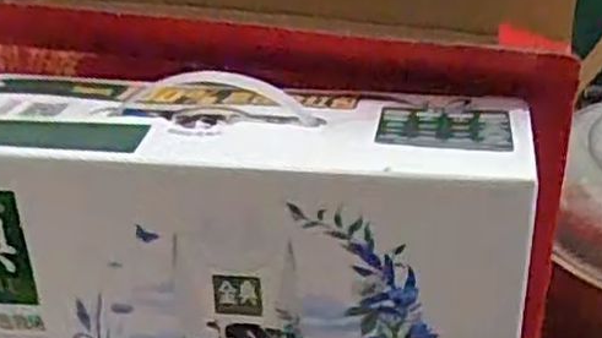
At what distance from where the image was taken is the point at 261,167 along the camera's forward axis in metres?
0.39

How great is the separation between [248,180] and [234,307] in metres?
0.07

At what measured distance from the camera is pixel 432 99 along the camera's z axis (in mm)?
452

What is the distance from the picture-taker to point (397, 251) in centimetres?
39.6

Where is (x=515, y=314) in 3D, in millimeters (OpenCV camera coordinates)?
(106, 72, 404)

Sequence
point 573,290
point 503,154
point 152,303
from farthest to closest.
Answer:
point 573,290, point 152,303, point 503,154

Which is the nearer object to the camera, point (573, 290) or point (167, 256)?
point (167, 256)

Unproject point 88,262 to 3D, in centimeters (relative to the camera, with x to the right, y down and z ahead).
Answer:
(-10.4, 4.7, 42.9)

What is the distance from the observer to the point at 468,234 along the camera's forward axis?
386mm

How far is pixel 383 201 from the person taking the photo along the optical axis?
38.4cm

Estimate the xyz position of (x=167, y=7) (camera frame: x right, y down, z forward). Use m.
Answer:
(-0.095, -0.116, 0.625)

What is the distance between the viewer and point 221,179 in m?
0.39

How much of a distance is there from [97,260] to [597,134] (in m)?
0.50

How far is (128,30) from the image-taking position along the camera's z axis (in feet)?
1.58

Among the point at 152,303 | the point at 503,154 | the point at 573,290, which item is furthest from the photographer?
the point at 573,290

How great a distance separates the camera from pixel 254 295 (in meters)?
0.42

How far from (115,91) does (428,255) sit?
0.20 metres

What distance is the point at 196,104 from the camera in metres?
0.46

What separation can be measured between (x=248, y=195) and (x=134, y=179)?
53 millimetres

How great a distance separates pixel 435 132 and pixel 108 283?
7.11 inches

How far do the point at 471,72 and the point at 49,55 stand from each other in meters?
0.27

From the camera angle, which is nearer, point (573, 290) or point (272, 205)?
point (272, 205)
